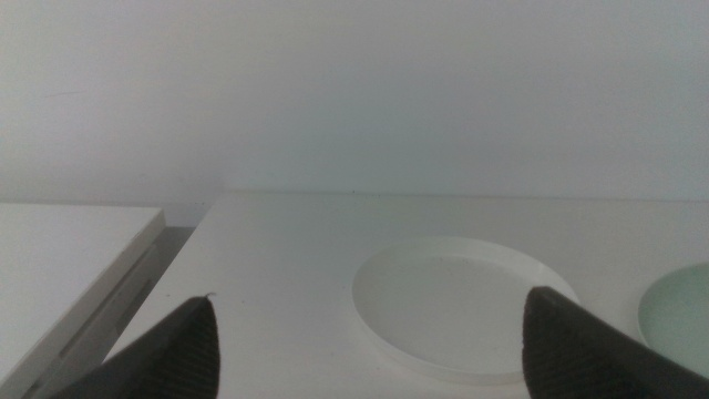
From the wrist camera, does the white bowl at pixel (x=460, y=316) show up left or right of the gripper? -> My answer: right.
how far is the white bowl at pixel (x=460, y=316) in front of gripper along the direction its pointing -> 0.247 m in the pointing direction.
